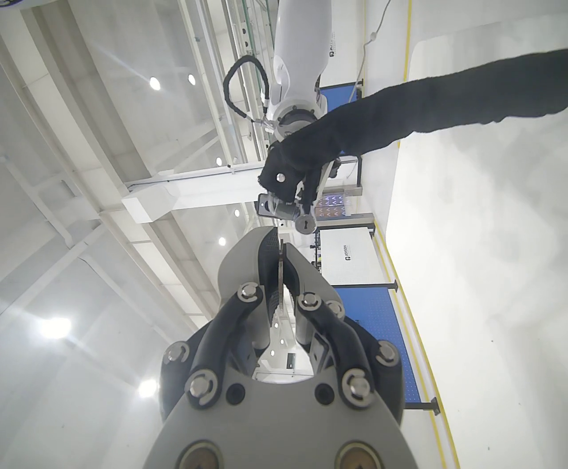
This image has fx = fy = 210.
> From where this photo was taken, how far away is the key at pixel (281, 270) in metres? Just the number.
0.12
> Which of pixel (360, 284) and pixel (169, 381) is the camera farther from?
pixel (360, 284)
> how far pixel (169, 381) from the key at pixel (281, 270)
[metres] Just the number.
0.07
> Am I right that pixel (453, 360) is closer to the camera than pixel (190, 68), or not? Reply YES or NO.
YES
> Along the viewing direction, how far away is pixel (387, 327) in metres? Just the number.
2.60
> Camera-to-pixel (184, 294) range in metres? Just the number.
4.96
